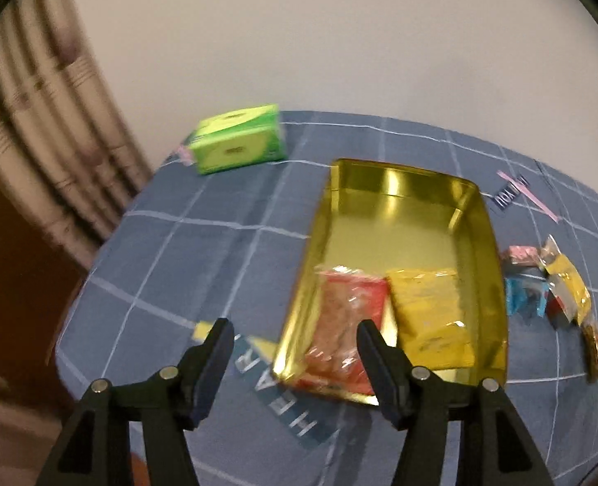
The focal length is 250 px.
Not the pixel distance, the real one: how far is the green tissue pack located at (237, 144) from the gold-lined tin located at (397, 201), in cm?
My estimate is 22.7 centimeters.
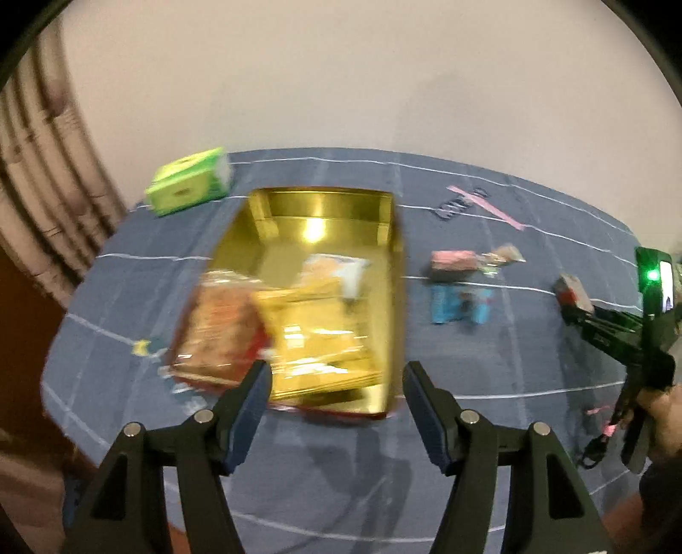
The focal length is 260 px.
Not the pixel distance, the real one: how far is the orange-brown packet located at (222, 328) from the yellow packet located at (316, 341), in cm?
My estimate is 7.0 centimeters.
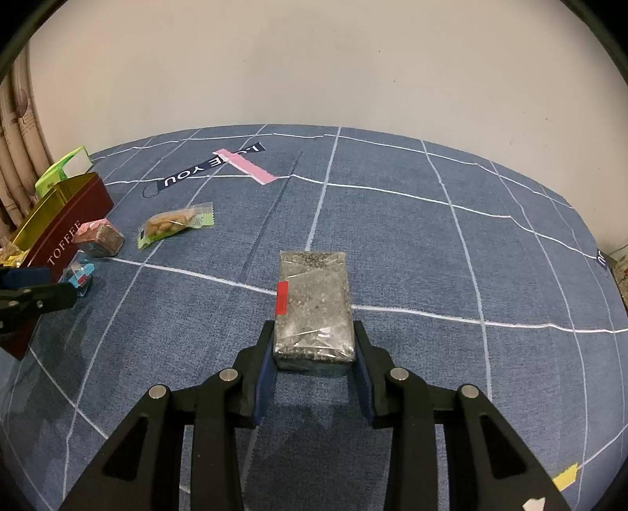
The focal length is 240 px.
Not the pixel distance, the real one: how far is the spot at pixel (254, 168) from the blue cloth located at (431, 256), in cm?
My estimate is 19.4 centimeters.
